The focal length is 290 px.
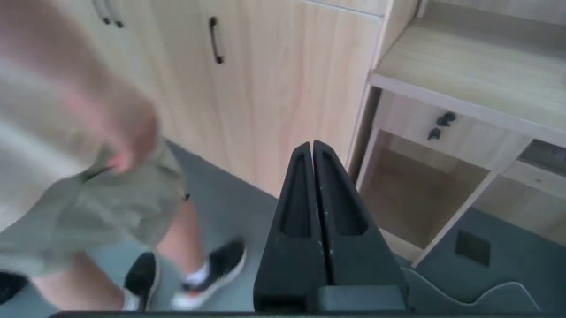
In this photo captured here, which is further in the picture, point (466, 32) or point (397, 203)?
point (397, 203)

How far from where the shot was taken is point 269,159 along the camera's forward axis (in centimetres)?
93.1

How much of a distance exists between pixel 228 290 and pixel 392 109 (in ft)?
2.321

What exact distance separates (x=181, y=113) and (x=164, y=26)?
303mm

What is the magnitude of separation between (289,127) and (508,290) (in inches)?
33.59

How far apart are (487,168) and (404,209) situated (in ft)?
1.334

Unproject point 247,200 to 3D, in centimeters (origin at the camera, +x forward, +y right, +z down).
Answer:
(112.0, -14.2, 10.5)

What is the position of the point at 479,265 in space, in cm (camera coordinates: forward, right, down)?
(99.5, 64.1, 30.4)

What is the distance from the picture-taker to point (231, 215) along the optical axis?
1.080 metres

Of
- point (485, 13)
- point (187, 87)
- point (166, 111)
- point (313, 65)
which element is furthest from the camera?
point (166, 111)

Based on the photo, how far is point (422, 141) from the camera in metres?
0.635

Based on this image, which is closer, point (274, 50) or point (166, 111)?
point (274, 50)

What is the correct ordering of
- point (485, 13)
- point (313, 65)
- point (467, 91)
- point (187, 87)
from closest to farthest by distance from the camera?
point (467, 91), point (313, 65), point (485, 13), point (187, 87)

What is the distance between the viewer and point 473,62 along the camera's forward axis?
60.6 cm

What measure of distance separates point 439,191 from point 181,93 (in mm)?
920

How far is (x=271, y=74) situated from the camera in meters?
0.705

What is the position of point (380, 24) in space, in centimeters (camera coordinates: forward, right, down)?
(51.6, 16.7, -26.0)

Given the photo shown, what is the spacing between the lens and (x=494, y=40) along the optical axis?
66.5 centimetres

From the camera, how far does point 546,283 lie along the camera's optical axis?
966 mm

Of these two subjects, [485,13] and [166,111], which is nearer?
[485,13]

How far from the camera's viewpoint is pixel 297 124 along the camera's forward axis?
774 mm

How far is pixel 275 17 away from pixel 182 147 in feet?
2.402

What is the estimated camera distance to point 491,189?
103.9 centimetres
